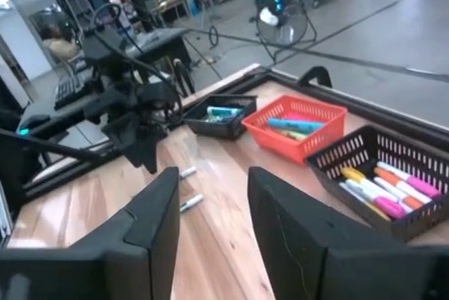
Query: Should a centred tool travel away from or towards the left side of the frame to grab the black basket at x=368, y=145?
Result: away from
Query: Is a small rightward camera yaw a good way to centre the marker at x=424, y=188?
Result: yes
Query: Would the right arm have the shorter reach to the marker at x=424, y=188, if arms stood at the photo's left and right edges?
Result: yes
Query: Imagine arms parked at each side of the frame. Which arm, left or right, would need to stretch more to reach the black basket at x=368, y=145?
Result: left
